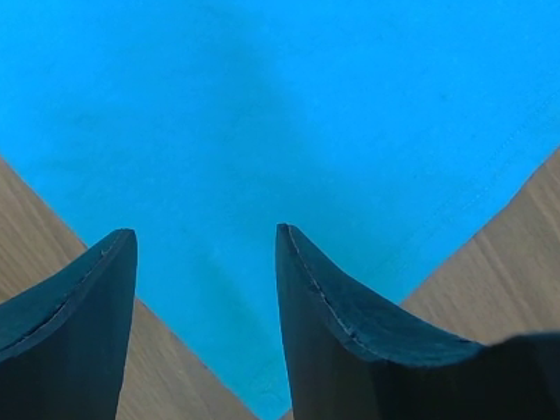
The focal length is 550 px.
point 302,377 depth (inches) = 4.3
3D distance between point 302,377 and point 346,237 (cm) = 13.2
